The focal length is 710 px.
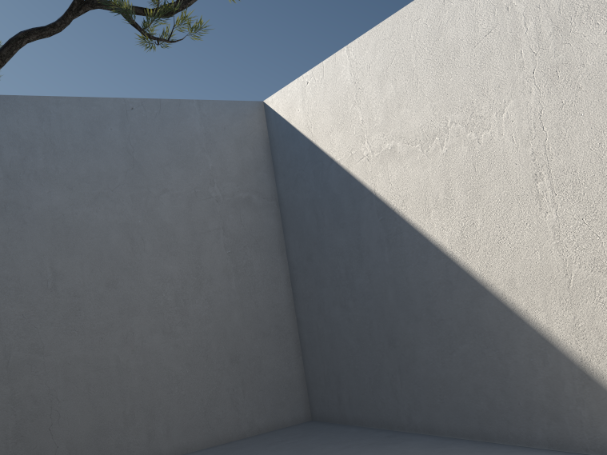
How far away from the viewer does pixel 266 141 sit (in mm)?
6116

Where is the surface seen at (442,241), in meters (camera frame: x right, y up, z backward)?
(0.87, -0.09, -4.41)

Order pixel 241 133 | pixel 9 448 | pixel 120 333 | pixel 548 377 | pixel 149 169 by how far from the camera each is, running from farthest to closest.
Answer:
pixel 241 133 > pixel 149 169 > pixel 120 333 > pixel 9 448 > pixel 548 377

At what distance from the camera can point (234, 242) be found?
5796 millimetres

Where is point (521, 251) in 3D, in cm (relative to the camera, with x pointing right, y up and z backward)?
(121, -13, -389)

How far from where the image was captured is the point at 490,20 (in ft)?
13.1

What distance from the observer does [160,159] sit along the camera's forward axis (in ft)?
18.3

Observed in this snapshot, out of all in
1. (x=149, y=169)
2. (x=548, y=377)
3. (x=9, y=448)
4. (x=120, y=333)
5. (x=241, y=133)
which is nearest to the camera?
(x=548, y=377)

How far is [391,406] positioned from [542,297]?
1.62 m

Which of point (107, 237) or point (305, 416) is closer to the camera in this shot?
point (107, 237)

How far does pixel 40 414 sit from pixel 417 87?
10.9 ft

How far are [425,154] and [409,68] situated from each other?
1.86 ft

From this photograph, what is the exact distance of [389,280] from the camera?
4.89 metres

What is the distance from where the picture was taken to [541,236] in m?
3.78

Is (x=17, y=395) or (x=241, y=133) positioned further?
(x=241, y=133)

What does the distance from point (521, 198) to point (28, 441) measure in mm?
3561

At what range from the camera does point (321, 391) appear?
18.8 ft

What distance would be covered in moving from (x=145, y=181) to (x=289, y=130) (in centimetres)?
123

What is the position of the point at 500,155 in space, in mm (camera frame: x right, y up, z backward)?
(1100, 400, -3983)

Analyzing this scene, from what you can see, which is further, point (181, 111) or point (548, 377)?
point (181, 111)

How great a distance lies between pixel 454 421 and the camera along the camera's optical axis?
4.42 meters

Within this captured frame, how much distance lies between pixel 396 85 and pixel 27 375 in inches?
124

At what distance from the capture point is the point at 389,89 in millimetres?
4747
